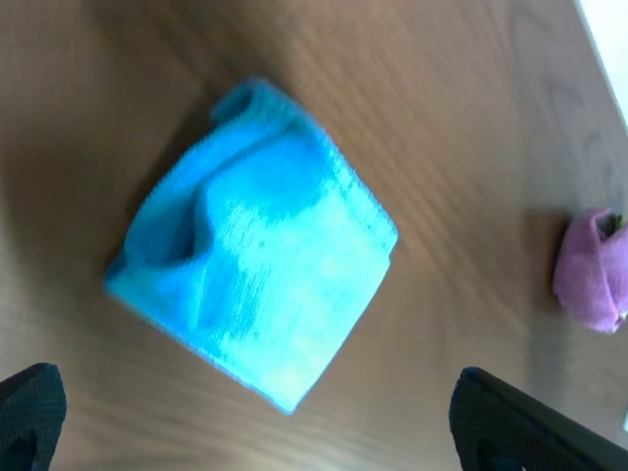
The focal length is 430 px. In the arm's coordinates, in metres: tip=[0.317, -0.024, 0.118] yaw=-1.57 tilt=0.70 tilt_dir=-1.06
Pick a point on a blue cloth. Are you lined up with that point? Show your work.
Blue cloth: at (251, 266)
Going straight down, the gripper lands at: (85, 275)
Offset right in the picture ≈ 0.074 m
Offset up in the picture ≈ 0.002 m
Picture right, in the arm's axes = (cos(yaw), sin(yaw)) = (cos(-1.57), sin(-1.57)) = (0.001, -1.000)
Picture up, in the arm's axes = (-sin(yaw), cos(yaw)) = (1.000, 0.001)
Move = offset right · picture right + offset up · picture up = 0.074 · (0.001, -1.000) + 0.002 · (1.000, 0.001) = (0.002, -0.074) m
New position = tip + move = (0.317, -0.024) + (0.002, -0.074) = (0.319, -0.098) m
Length of the move = √(0.002² + (-0.074)²) = 0.074 m
Lined up (within 0.02 m)? 0.074 ≥ 0.02, so no
